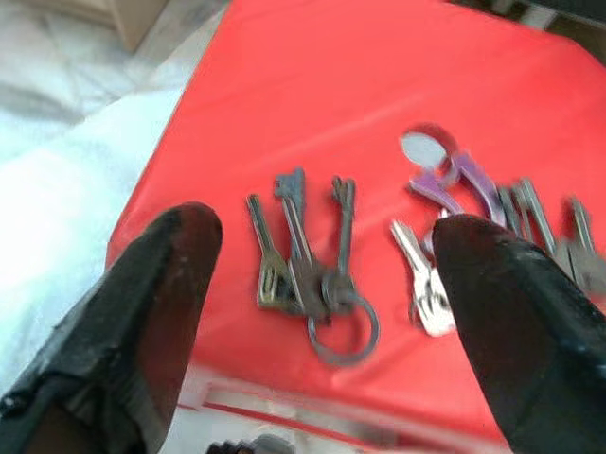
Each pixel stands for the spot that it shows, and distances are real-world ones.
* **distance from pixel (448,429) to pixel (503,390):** 3.0 in
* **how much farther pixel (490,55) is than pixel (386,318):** 3.2 in
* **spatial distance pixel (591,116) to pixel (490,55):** 2.6 in
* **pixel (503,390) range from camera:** 2.7 in
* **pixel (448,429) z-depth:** 5.2 in
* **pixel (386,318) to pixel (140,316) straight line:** 4.0 in
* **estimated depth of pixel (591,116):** 8.4 in
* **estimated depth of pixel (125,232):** 5.7 in
